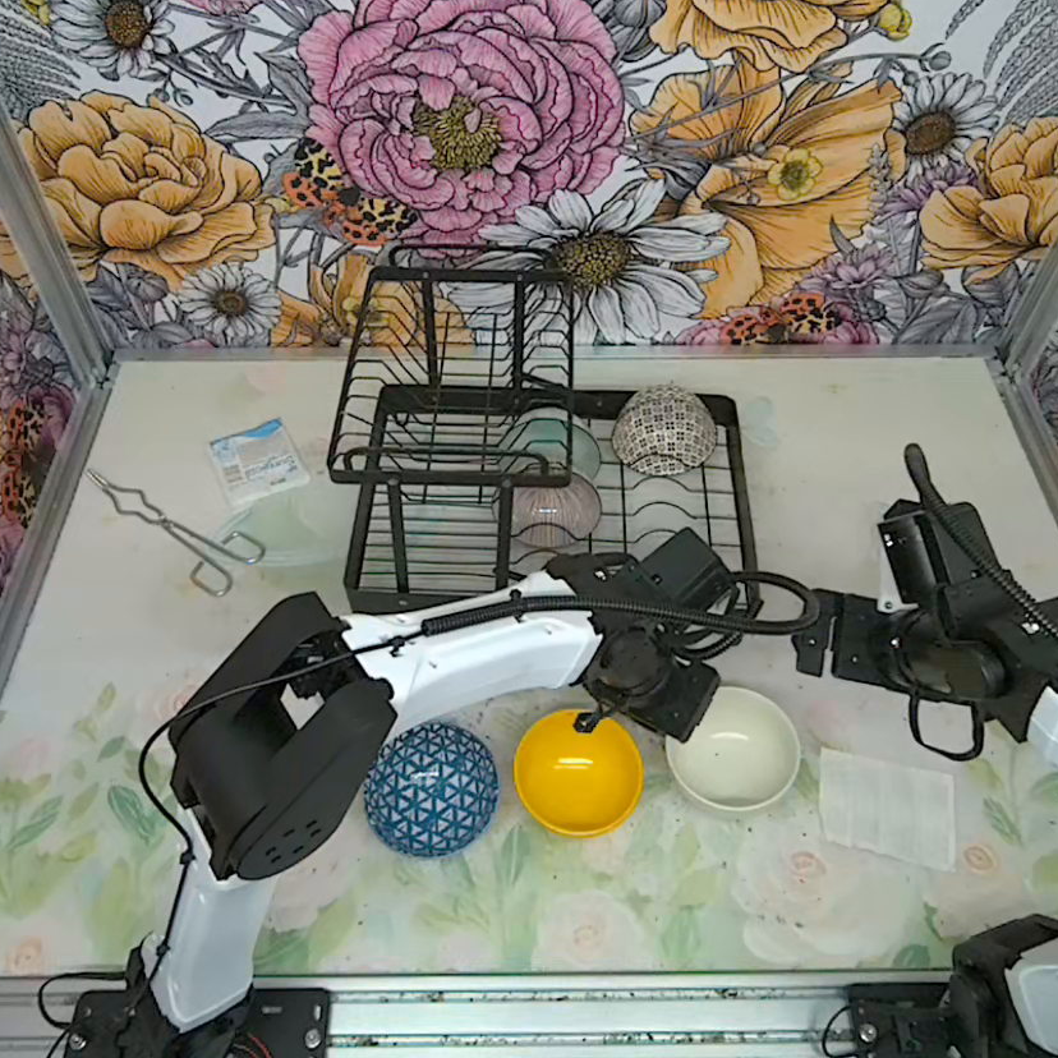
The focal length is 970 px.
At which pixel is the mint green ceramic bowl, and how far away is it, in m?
(553, 441), 0.818 m
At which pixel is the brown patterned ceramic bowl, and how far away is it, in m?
(661, 429), 1.120 m
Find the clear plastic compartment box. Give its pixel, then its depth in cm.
(888, 809), 87.2 cm
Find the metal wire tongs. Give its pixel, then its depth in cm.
(212, 557), 104.8 cm
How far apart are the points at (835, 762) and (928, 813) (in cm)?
8.7
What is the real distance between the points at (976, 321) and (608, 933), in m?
0.891
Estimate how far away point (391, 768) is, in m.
0.863
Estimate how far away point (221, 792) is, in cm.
50.0
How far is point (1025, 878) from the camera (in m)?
0.836
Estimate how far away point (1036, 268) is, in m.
1.187
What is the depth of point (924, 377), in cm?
123.2
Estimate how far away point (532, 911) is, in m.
0.820
